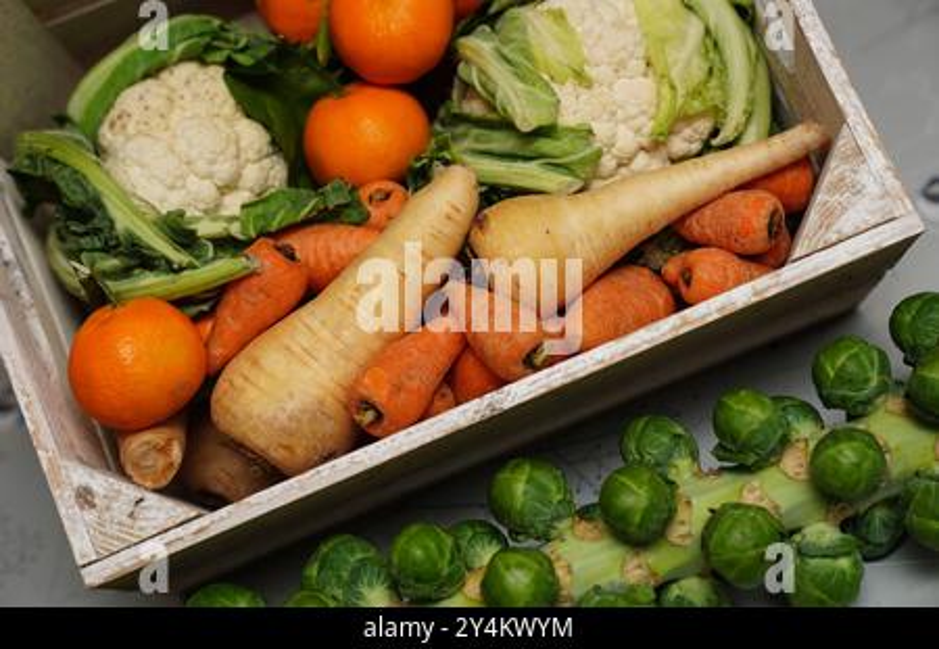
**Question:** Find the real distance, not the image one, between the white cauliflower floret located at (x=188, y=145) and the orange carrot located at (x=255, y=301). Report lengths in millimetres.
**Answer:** I get 109 mm.

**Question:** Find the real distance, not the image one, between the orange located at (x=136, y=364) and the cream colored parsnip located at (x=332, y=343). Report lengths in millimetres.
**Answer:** I get 107 mm.

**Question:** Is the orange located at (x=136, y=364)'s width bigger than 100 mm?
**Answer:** no

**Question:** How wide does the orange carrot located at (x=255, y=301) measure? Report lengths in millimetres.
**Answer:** I'd say 33 mm.

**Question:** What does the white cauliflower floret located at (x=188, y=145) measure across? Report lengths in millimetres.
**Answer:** About 108 mm, judging by the image.

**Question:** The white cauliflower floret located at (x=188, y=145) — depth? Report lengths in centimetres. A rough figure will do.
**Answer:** About 111 cm from the camera.

